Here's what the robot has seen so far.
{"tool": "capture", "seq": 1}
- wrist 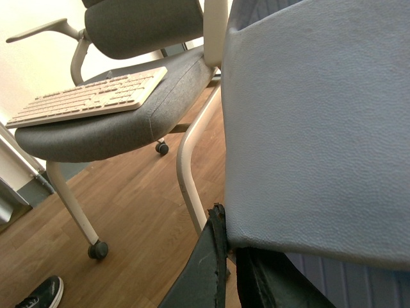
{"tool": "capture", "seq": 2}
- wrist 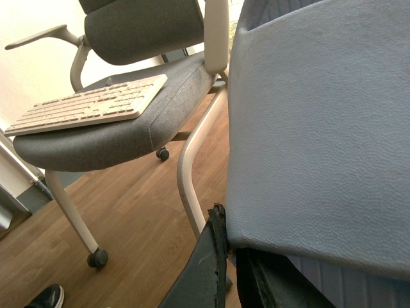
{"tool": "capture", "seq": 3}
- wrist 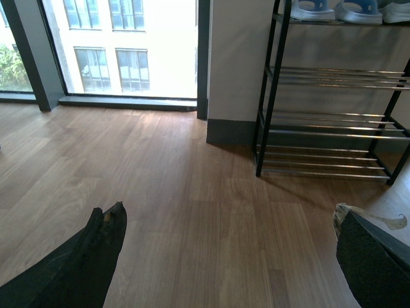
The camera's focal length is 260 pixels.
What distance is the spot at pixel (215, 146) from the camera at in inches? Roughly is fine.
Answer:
Along the camera's viewing axis, the spot at pixel (215, 146) is 44 in out.
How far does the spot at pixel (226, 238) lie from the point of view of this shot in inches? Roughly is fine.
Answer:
The spot at pixel (226, 238) appears at a camera distance of 28 in.
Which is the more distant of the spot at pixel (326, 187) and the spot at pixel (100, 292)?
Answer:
Depth comparison of the spot at pixel (326, 187) and the spot at pixel (100, 292): the farther is the spot at pixel (326, 187).
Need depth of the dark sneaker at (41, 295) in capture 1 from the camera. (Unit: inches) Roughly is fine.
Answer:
The distance from the camera to the dark sneaker at (41, 295) in capture 1 is 30 in.
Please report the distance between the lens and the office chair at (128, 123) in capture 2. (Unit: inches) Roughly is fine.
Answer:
Measured from the camera, the office chair at (128, 123) in capture 2 is 17 in away.
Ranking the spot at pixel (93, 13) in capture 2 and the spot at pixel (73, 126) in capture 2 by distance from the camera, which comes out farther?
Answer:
Of the spot at pixel (93, 13) in capture 2 and the spot at pixel (73, 126) in capture 2, the more distant from the viewpoint is the spot at pixel (93, 13) in capture 2.
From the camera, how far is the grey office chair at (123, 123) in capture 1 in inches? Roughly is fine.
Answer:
The grey office chair at (123, 123) in capture 1 lies at roughly 18 in from the camera.
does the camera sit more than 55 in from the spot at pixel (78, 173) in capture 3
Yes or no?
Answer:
No.
